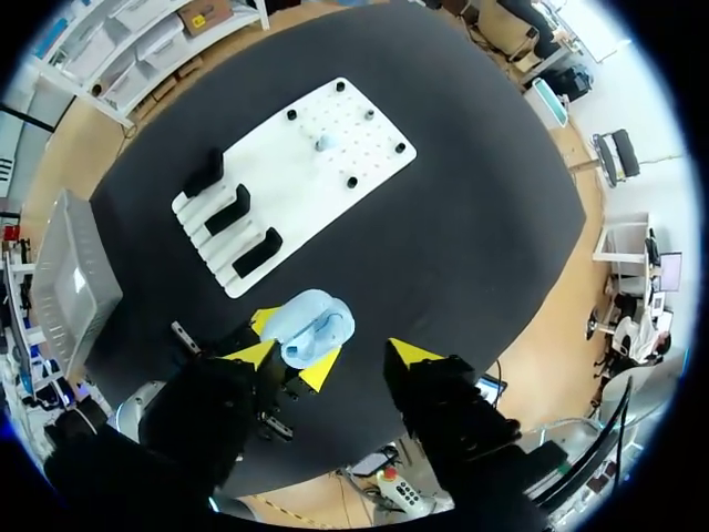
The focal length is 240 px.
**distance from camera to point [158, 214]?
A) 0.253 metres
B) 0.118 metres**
A

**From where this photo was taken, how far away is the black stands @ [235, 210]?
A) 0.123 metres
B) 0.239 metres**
B

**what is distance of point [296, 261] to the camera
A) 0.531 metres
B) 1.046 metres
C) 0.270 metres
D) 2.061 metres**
C

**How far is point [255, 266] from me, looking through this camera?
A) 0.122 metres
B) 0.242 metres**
B

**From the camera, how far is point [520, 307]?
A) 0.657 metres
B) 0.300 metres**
B

